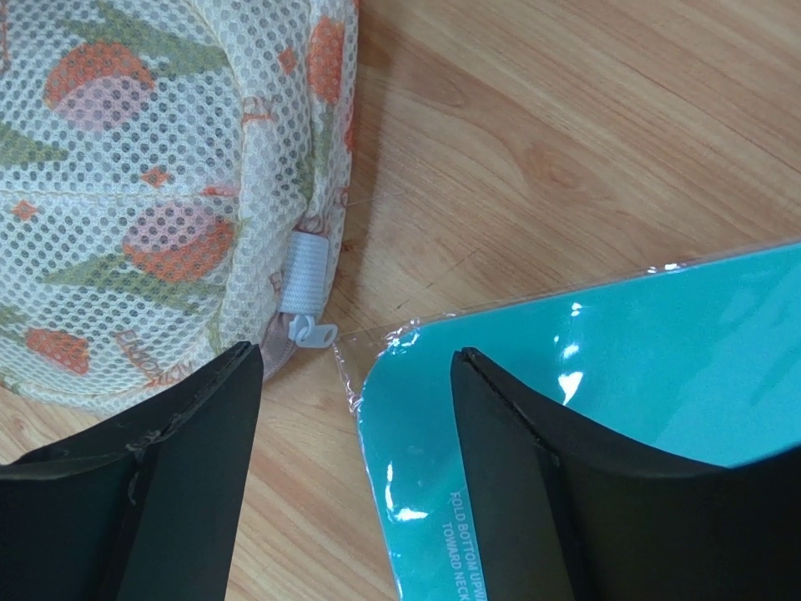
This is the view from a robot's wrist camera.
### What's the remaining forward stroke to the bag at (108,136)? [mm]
approximately 35 mm

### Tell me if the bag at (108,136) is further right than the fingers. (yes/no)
no

